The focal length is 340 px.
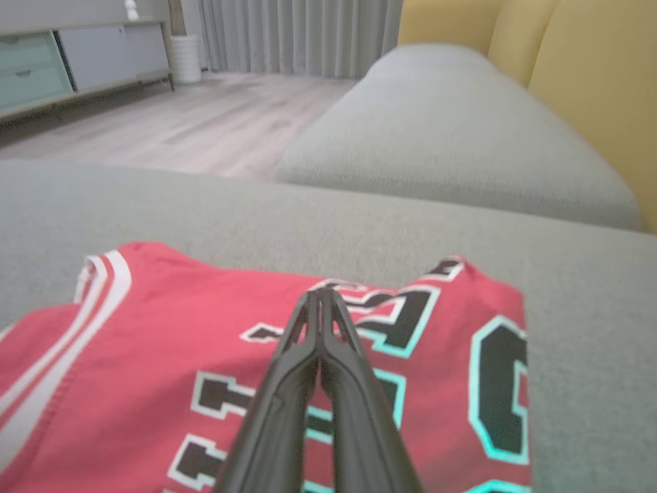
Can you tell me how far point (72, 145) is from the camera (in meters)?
1.680

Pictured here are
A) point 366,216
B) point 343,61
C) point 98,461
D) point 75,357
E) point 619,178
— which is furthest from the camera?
point 343,61

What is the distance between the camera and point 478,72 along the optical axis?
1.204 m

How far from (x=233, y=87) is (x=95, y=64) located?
1.102m

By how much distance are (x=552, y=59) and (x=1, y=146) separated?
8.134ft

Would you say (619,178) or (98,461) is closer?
(98,461)

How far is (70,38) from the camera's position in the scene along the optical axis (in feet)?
6.148

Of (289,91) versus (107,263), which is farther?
(289,91)

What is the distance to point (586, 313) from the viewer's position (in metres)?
0.206

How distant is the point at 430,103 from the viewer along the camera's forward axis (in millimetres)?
745

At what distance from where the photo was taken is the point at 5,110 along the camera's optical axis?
1.617 m

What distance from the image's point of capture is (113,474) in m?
0.092

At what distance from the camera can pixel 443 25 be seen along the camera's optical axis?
2.338 meters

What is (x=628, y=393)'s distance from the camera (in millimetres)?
160

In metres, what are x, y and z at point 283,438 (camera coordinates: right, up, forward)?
(-0.008, -0.035, 0.058)

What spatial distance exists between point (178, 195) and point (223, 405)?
276 mm

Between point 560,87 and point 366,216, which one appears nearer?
point 366,216

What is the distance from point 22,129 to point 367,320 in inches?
105.02

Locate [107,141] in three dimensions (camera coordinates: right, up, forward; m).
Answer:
(-1.140, 0.542, 1.723)

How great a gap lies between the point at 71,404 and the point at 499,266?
0.254 metres

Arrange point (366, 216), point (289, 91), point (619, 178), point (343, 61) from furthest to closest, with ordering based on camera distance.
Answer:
point (343, 61)
point (289, 91)
point (619, 178)
point (366, 216)

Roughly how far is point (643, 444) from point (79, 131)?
2422mm

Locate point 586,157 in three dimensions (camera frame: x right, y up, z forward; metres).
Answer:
(0.407, 0.139, 0.548)
